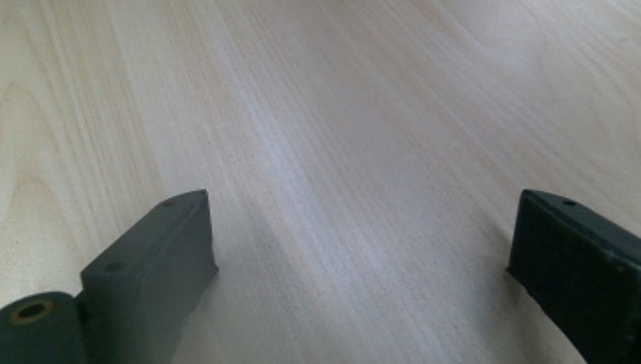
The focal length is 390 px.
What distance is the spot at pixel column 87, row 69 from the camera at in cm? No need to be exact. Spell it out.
Fourteen centimetres.
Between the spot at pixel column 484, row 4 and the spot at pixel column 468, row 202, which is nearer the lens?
The spot at pixel column 468, row 202.
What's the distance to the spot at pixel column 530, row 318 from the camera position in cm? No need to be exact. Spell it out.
Ten centimetres.
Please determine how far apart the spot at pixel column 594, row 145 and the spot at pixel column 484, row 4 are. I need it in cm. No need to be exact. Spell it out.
Seven centimetres.
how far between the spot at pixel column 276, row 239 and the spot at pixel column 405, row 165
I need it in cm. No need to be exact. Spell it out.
Five centimetres.
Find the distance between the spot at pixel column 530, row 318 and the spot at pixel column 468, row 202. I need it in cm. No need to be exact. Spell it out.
Four centimetres.
